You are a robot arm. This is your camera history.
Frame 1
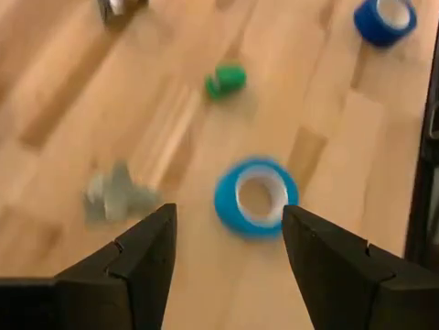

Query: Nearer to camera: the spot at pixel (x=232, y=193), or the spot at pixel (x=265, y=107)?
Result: The spot at pixel (x=232, y=193).
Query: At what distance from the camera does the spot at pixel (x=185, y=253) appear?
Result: 0.227 m.
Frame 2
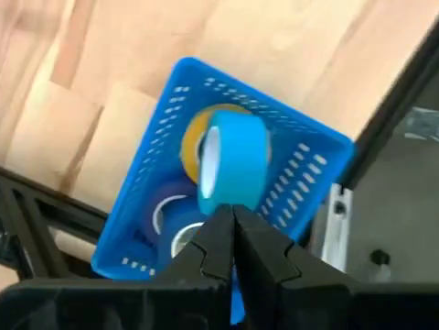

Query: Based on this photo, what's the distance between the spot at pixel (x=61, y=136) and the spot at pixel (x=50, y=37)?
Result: 0.073 m.
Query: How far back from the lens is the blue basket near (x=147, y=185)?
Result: 0.218 m.
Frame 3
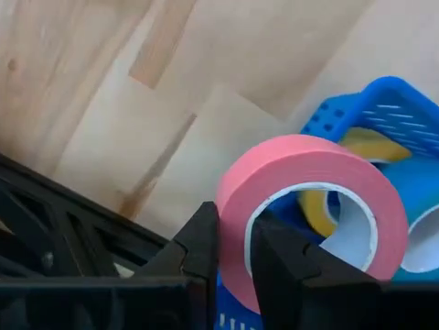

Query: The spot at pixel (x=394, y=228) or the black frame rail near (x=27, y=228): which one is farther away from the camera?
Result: The black frame rail near (x=27, y=228).
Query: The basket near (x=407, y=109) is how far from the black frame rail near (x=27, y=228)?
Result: 0.196 m.
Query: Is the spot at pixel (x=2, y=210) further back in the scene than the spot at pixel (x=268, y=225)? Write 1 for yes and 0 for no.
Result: 1
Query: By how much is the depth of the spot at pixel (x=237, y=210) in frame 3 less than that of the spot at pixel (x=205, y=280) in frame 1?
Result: 0.137 m.
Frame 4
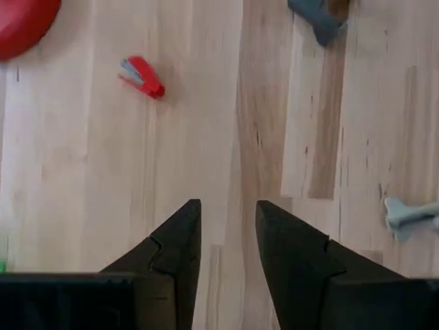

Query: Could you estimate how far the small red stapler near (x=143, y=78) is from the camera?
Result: 0.250 m.
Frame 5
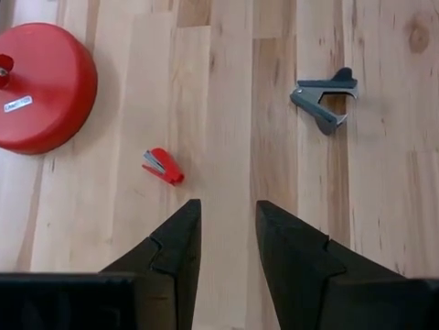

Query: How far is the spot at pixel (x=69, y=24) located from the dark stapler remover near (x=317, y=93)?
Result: 0.294 m.
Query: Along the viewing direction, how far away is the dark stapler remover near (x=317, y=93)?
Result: 0.274 m.
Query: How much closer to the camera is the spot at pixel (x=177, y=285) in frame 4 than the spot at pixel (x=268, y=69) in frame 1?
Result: 0.237 m.
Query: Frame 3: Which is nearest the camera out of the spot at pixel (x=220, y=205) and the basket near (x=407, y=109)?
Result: The spot at pixel (x=220, y=205).
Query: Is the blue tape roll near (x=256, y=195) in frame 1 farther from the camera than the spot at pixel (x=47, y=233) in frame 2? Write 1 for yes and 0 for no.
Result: 1
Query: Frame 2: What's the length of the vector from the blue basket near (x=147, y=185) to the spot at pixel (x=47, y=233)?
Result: 0.074 m.
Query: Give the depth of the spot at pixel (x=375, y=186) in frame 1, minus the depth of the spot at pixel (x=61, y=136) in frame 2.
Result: 0.070 m.
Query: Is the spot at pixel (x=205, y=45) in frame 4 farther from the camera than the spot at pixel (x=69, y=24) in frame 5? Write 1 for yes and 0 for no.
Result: 0
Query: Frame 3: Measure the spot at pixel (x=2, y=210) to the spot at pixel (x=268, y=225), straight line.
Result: 0.163 m.
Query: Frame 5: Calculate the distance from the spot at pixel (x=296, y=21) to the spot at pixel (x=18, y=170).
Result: 0.341 m.
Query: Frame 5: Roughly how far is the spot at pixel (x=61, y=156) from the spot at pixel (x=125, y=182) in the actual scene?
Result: 0.083 m.
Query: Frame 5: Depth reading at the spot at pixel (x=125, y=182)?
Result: 0.300 m.
